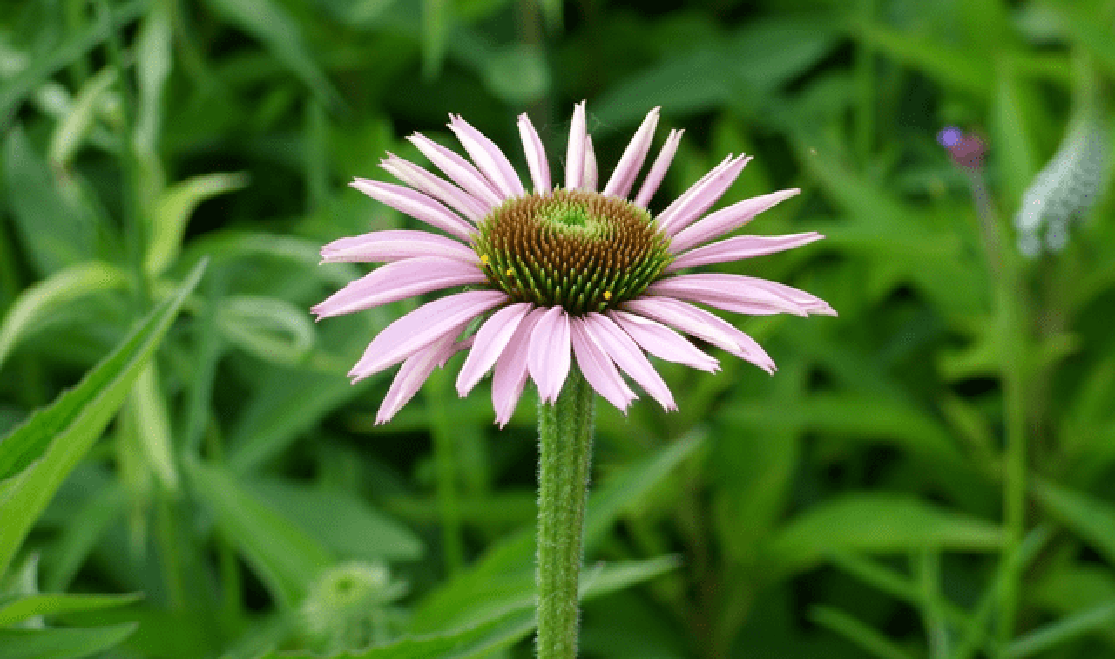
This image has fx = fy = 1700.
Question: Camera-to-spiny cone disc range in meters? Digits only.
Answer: 0.297

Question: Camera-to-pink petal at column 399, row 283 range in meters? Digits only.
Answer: 0.276

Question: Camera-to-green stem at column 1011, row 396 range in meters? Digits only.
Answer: 0.461

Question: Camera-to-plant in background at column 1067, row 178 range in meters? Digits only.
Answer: 0.389

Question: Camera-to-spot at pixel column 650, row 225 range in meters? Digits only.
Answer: 0.303

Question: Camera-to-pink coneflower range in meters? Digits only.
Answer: 0.297

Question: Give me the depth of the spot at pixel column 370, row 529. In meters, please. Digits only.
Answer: 0.511

